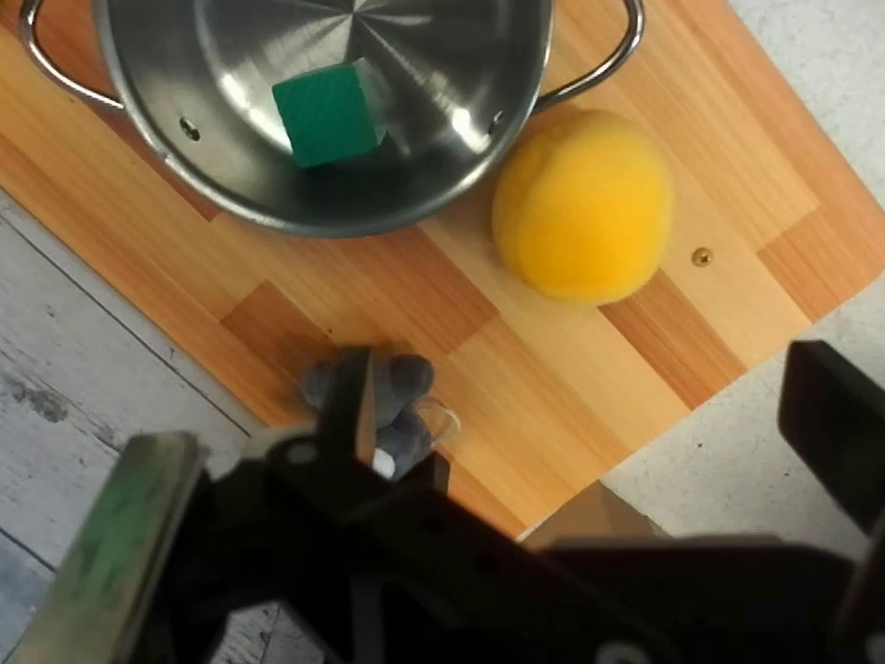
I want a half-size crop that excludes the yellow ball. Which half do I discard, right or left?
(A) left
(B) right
B
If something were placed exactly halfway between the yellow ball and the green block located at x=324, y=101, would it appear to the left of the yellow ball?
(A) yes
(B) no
A
